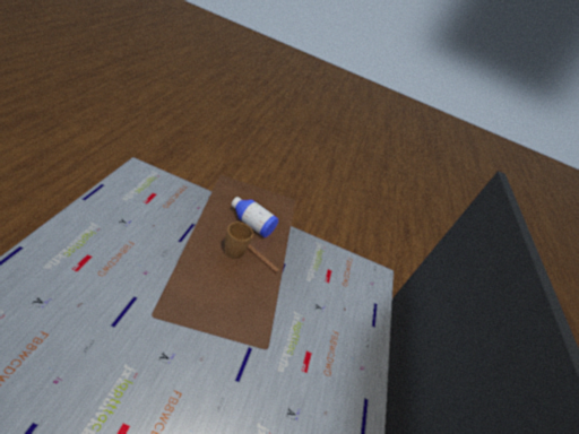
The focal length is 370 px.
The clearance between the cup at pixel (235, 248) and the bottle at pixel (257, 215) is 6.2 cm.
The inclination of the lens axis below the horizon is 39°.
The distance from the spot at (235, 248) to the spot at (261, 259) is 8.9 cm.
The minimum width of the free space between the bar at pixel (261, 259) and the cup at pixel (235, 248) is 1.1 cm.
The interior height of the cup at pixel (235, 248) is 7.2 cm.
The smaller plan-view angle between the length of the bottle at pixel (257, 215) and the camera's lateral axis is 34°.
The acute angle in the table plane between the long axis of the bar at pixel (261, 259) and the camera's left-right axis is 39°.
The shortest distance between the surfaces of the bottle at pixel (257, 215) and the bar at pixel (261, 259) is 4.8 cm.
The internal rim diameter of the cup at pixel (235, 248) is 6.1 cm.
